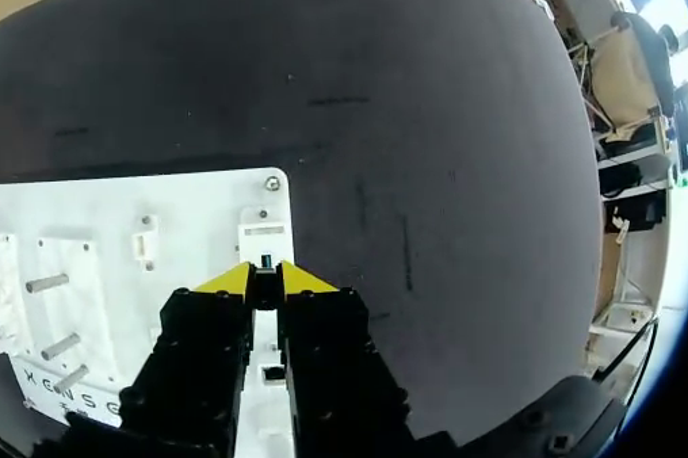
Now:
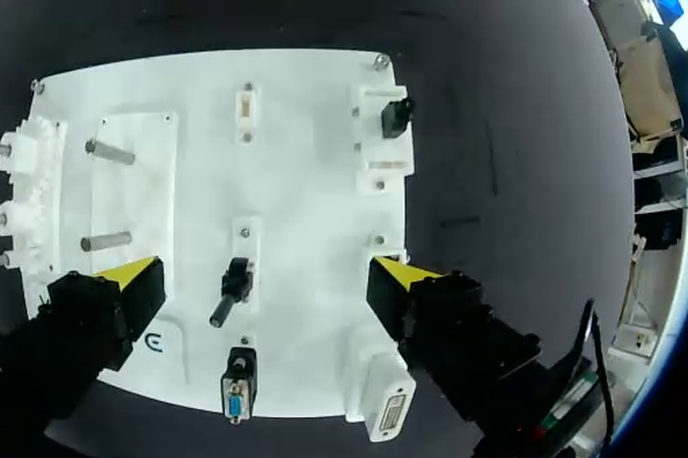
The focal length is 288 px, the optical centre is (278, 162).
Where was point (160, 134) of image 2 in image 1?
[83, 261]
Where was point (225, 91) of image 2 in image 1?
[129, 219]
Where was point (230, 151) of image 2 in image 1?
[139, 276]
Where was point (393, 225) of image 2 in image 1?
hidden
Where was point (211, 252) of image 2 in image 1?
[141, 352]
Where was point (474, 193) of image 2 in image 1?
[384, 293]
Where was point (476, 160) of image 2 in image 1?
[387, 262]
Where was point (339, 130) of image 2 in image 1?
[232, 257]
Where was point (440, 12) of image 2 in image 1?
[359, 92]
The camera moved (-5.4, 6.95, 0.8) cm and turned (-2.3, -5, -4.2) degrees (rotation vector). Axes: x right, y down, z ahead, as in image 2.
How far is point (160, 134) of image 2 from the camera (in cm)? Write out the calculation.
Same point in image 1: (83, 261)
Lens distortion: too large to triangulate
Depth: about 16.6 cm
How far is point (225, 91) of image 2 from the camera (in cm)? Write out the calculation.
Same point in image 1: (129, 219)
Lens distortion: too large to triangulate
Depth: about 17.5 cm
